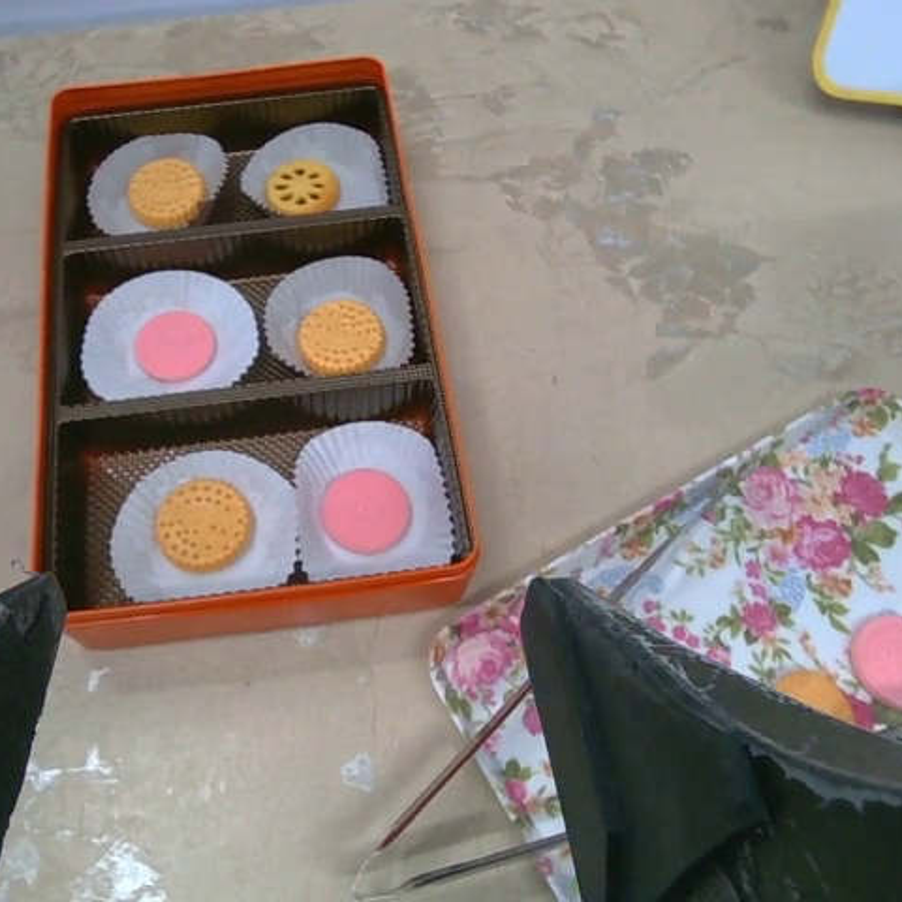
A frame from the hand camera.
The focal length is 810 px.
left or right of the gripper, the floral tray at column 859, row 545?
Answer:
Going by the photo, right.
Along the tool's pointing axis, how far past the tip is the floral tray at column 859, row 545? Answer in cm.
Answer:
About 16.0 cm along the axis.
